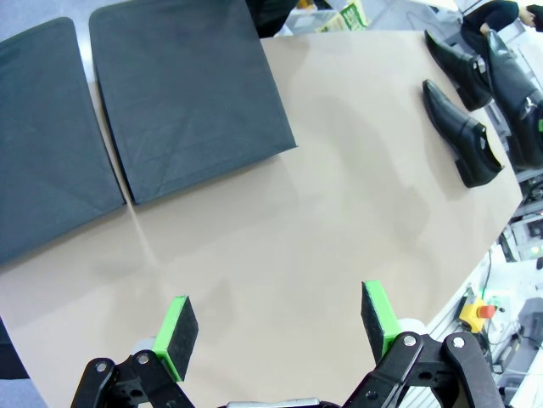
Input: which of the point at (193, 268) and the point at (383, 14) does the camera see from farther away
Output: the point at (383, 14)
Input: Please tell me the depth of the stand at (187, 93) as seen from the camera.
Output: approx. 332 millimeters
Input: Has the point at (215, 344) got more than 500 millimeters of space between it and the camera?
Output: no
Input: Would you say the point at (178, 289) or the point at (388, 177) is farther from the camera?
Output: the point at (388, 177)
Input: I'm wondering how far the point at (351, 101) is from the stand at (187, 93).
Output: approx. 327 millimeters
